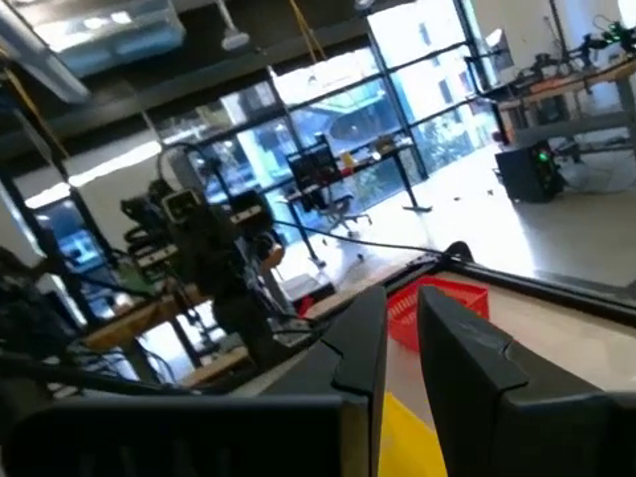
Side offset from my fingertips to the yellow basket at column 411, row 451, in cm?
3.0 cm right, more or less.
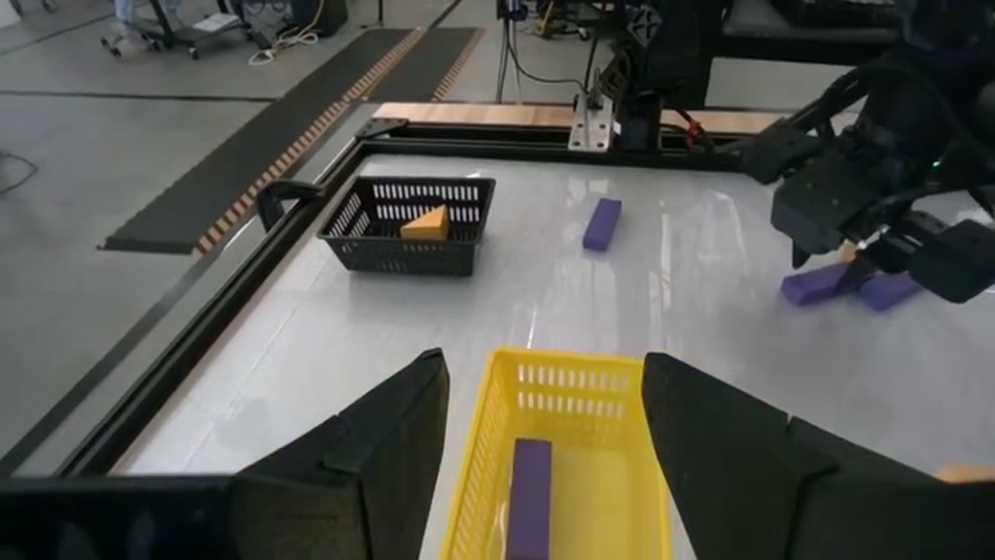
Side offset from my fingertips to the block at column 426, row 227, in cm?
9.3 cm left, more or less.
